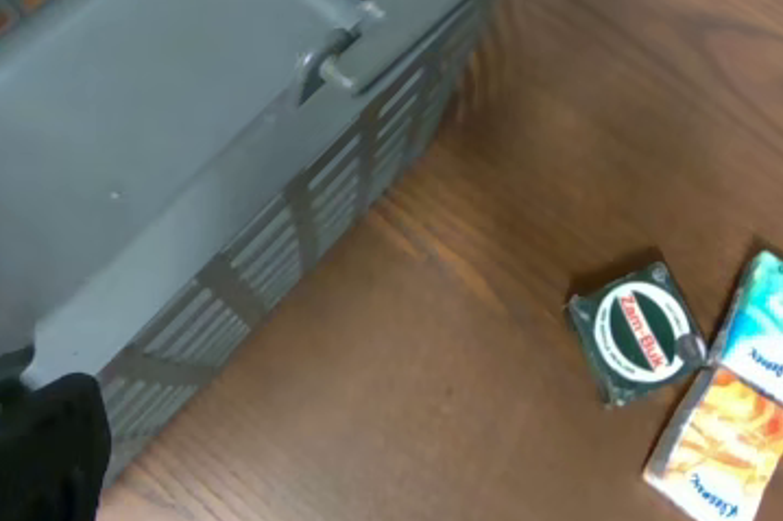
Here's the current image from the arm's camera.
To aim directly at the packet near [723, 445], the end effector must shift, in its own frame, down.
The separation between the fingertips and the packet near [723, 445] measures 337 millimeters.
